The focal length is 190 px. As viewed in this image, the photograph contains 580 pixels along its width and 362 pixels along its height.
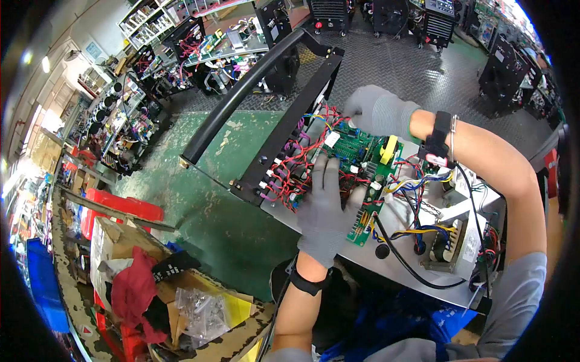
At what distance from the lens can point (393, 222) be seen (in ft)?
1.050

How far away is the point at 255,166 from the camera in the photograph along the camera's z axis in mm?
222

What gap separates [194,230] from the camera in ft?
2.842

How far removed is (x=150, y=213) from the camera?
0.887 meters

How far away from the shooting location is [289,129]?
9.09 inches

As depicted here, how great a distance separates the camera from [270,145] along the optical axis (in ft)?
0.750

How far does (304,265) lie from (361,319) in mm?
299

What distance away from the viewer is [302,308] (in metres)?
0.245

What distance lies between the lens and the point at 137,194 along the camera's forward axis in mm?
1120

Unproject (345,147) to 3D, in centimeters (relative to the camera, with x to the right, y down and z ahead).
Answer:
(12.7, -5.6, 38.6)

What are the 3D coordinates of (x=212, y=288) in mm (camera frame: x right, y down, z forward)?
(-195, 300, 391)

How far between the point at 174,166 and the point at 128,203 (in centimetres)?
41.4

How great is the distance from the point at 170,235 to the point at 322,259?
3.335 ft

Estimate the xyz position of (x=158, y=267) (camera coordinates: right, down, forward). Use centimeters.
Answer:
(-36.9, 27.0, 38.8)

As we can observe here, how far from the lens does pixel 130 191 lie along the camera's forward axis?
117.5 cm
